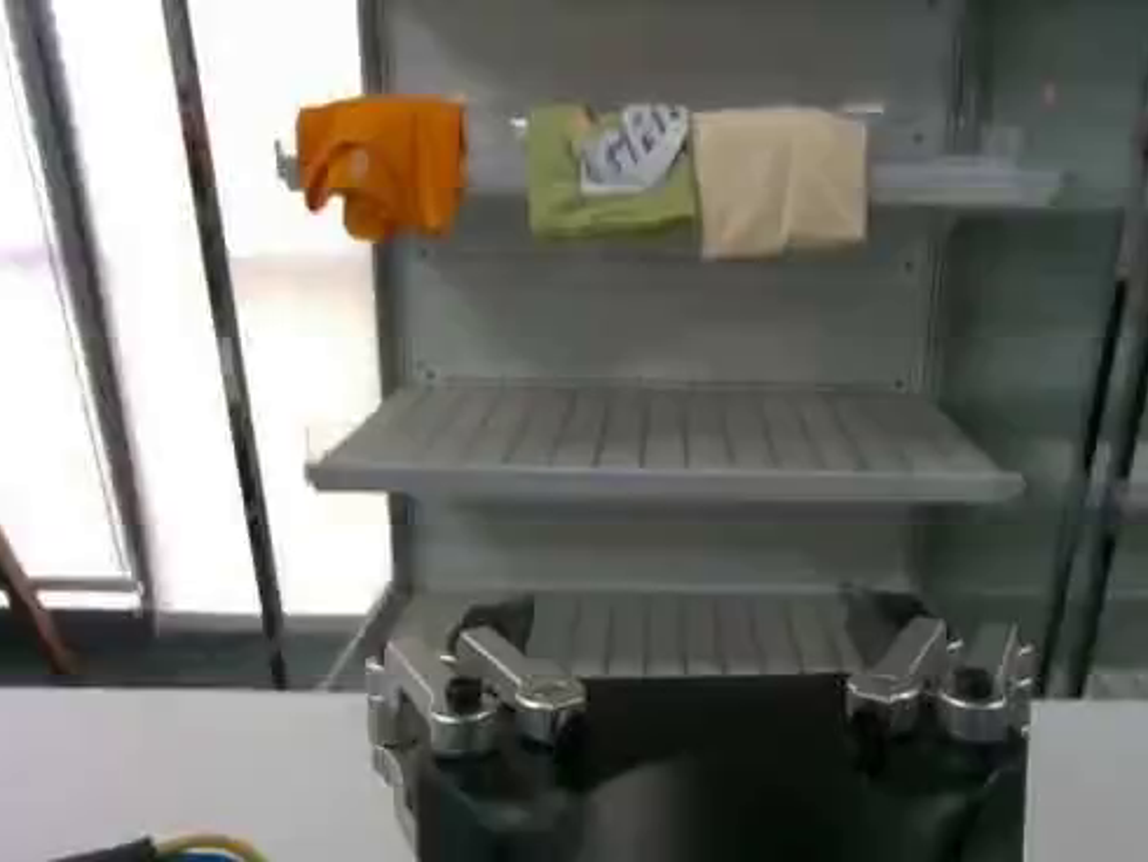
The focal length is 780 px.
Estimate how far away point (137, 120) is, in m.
1.435
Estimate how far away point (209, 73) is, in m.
1.397
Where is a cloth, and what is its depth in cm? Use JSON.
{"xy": [380, 151], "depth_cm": 84.6}
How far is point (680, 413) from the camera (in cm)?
117.5
